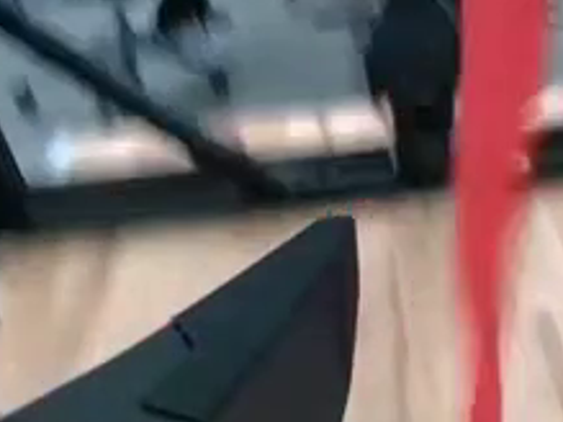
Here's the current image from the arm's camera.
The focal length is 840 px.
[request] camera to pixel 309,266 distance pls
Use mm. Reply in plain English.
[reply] Around 90 millimeters.
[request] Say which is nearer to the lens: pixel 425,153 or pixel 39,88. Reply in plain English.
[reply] Pixel 425,153 is nearer the lens.
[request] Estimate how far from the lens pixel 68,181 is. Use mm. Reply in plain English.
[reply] 808 millimeters or so.
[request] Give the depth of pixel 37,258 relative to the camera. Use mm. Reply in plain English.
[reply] Around 741 millimeters.
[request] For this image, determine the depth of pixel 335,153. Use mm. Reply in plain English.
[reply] Somewhere near 783 millimeters.
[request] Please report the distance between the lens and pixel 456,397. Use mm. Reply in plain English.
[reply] Somewhere near 525 millimeters.
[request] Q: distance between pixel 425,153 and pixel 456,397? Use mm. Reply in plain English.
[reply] I'd say 246 millimeters.
